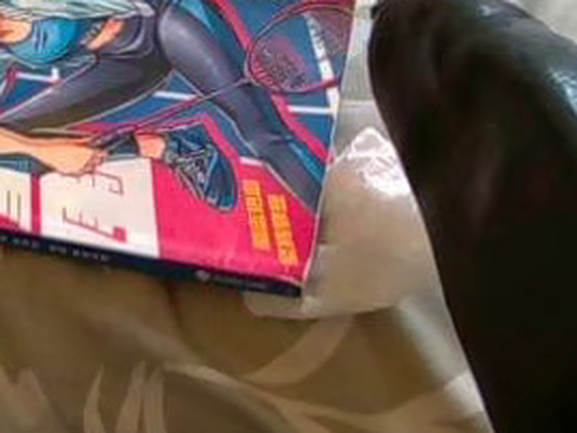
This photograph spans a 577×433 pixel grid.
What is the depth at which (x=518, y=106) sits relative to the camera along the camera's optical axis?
0.239ft

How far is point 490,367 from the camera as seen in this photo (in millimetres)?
84

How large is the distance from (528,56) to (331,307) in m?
0.24

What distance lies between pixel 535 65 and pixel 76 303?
10.36 inches

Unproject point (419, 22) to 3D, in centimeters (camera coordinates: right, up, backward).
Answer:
(1.3, 2.0, -9.1)

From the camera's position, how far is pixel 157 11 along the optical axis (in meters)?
0.36

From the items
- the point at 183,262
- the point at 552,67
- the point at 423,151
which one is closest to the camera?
the point at 552,67

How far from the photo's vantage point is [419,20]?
0.09 m

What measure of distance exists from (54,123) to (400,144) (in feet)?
0.84

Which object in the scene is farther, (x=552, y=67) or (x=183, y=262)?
(x=183, y=262)

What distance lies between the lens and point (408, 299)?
315 mm

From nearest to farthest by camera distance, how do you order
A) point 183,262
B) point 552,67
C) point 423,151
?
point 552,67, point 423,151, point 183,262

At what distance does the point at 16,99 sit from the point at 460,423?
205mm

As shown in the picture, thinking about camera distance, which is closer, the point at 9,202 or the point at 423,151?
the point at 423,151

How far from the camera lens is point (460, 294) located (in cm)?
8.8

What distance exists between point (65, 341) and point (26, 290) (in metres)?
0.02

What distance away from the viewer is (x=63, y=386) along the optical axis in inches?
12.53

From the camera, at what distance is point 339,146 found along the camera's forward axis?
0.33 meters

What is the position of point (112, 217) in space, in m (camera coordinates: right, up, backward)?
(-0.064, 0.000, -0.311)

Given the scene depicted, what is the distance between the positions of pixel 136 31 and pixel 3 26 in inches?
2.31

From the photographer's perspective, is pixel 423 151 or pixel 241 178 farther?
pixel 241 178

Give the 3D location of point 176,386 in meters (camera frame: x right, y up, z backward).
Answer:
(-0.041, -0.061, -0.315)

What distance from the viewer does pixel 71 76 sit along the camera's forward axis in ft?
1.12
